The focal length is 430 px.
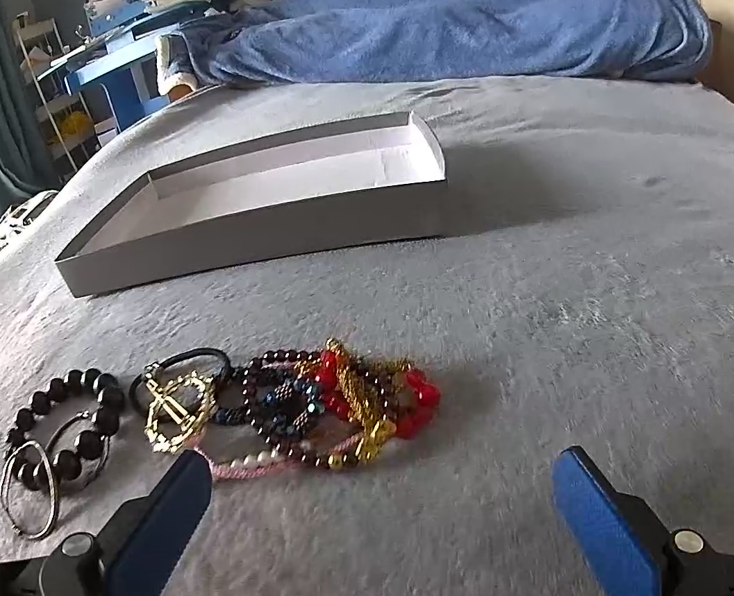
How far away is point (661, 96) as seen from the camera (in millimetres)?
592

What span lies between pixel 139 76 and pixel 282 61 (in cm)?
131.9

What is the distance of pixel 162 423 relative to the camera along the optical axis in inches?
6.82

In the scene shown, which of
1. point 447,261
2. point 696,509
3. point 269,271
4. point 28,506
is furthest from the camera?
point 269,271

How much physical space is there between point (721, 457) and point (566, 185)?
0.804 feet

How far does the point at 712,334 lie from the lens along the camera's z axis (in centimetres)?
16.1

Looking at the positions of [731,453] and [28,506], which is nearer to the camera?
[731,453]

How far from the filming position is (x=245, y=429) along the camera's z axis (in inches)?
6.59

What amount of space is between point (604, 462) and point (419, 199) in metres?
0.174

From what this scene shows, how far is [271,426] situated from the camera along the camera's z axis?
158mm

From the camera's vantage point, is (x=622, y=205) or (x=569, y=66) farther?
(x=569, y=66)

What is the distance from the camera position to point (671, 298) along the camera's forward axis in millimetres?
186

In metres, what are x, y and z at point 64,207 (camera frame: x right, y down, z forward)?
(-0.439, -0.143, 0.500)

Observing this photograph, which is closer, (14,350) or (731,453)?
(731,453)

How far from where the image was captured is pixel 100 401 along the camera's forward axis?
178 mm

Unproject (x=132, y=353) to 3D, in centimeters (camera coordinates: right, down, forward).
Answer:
(-13.7, 3.0, 22.2)

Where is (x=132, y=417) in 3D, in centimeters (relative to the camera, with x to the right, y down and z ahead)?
(-11.5, 5.6, 18.1)

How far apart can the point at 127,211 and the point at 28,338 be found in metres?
0.163

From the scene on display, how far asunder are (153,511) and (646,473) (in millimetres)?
152

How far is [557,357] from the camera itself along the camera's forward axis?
17.0 cm

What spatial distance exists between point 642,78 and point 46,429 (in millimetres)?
1106

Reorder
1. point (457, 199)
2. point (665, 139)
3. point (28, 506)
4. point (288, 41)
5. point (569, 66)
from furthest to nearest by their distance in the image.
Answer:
point (288, 41)
point (569, 66)
point (665, 139)
point (457, 199)
point (28, 506)

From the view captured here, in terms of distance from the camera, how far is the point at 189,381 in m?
0.182
